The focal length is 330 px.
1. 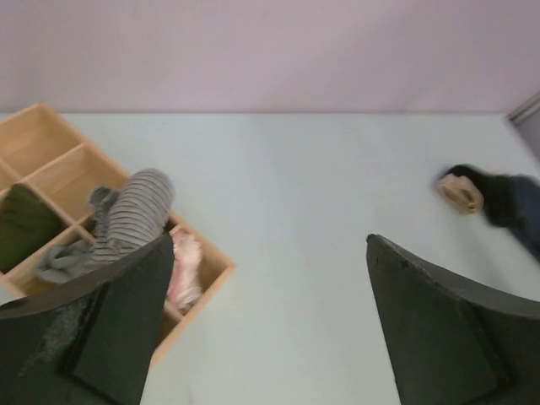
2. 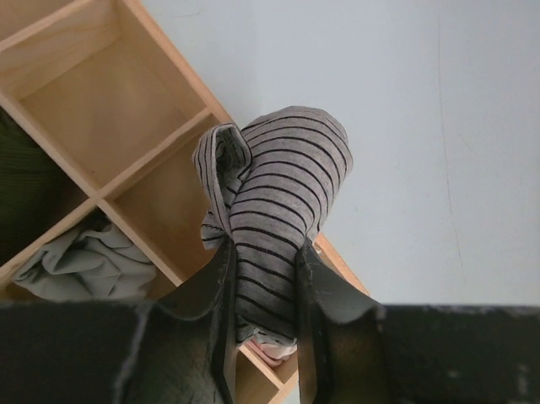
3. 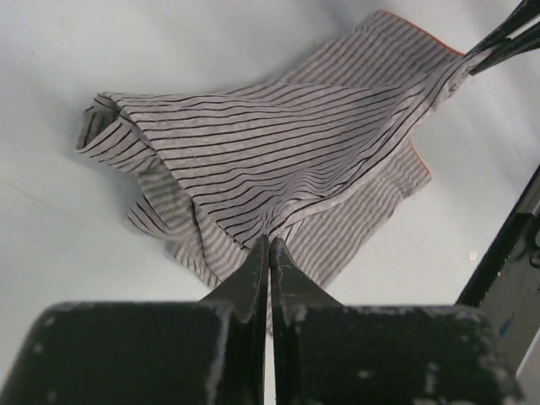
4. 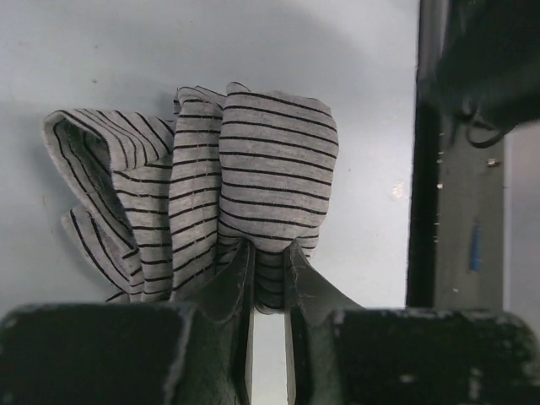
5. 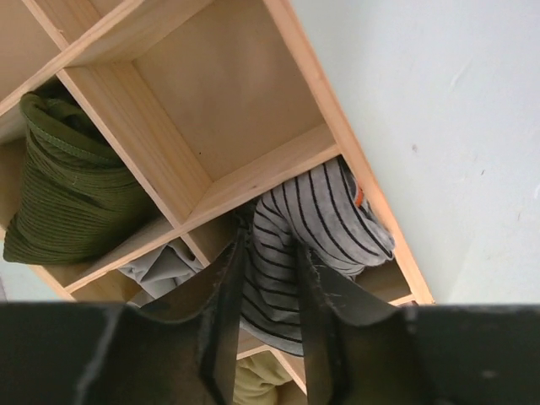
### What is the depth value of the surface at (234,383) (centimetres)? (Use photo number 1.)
36.1 cm

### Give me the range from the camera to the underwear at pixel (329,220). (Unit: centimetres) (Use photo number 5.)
12.7 cm

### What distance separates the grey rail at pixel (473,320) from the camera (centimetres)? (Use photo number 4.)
3.3 cm

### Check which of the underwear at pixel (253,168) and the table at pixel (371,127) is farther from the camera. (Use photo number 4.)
the table

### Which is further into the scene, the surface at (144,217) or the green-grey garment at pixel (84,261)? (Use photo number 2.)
the surface at (144,217)

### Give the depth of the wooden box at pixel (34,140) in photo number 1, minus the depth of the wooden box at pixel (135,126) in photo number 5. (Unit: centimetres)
25.5 cm

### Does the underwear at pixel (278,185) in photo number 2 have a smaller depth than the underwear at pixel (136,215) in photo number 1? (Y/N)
Y

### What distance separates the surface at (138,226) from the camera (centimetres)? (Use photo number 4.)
10.5 cm

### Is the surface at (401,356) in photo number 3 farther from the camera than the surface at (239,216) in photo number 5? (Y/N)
N

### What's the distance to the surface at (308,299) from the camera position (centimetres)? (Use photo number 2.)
8.5 cm

